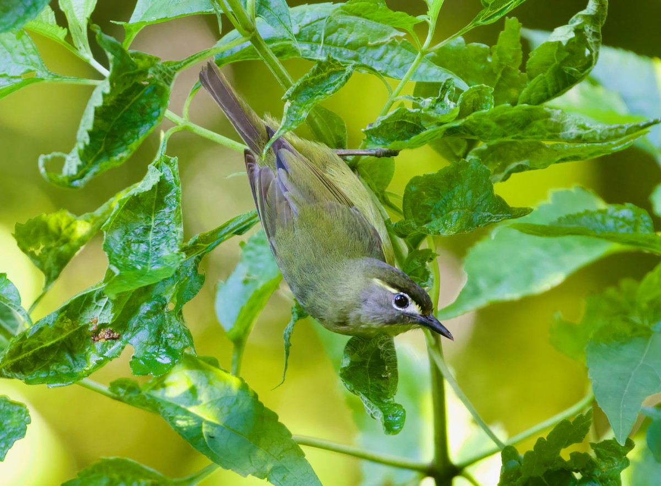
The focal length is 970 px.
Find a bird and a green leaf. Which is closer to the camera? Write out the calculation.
Bird: at (323, 228), depth ~ 33.6 cm
Green leaf: at (528, 257), depth ~ 30.1 cm
Comparison: 30.1 < 33.6
Closer to the camera: green leaf
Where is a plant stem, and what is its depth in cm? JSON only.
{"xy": [535, 429], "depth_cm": 26.7}
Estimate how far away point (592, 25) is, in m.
0.223
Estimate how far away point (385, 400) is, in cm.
24.0
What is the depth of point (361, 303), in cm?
31.8
